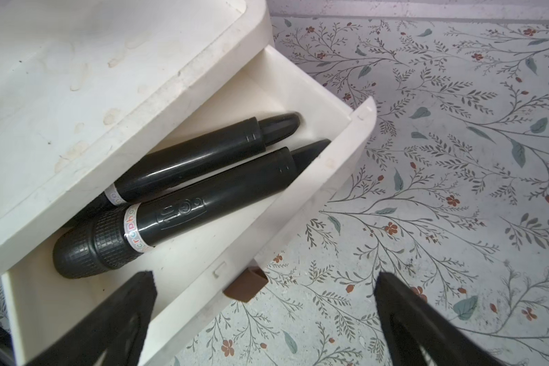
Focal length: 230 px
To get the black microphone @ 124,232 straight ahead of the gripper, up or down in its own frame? down
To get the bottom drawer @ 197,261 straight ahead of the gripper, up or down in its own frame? down
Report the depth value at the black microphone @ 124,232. approximately 17.6 cm
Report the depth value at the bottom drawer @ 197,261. approximately 19.6 cm
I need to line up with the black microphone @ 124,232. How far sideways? left: 10.9 cm
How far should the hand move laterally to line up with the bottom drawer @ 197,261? left: 5.9 cm
